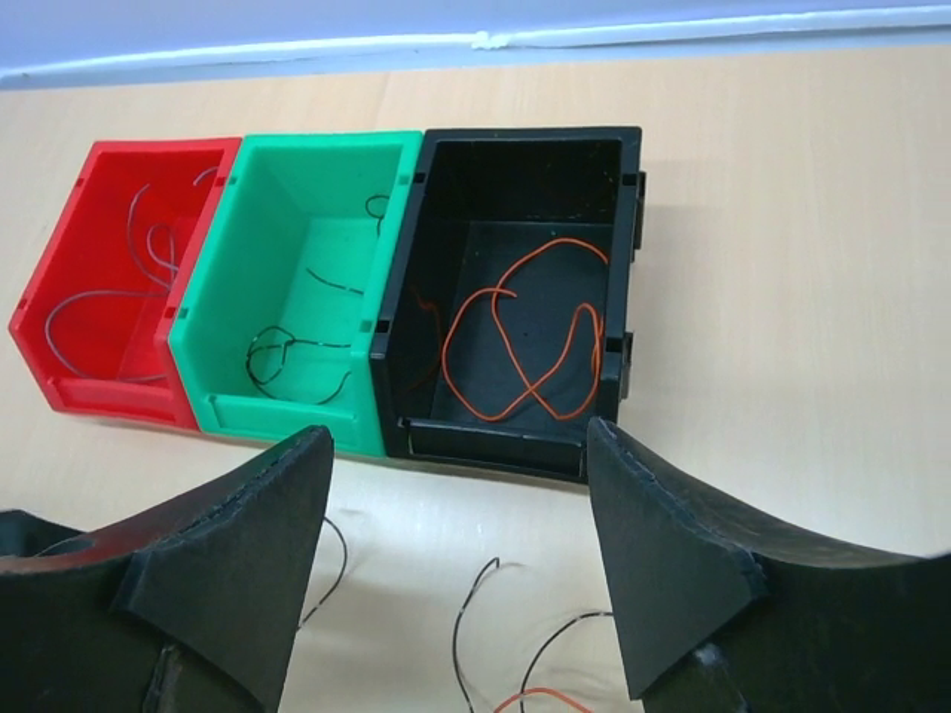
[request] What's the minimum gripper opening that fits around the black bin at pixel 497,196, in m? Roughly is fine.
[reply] 0.12m
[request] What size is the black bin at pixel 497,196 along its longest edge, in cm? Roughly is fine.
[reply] 18cm
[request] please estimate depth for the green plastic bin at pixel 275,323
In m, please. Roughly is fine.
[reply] 0.39m
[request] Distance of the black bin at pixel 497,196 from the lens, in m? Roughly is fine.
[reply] 0.37m
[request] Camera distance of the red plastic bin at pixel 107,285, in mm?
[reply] 401mm
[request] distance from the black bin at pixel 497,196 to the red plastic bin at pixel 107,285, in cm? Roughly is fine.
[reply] 27cm
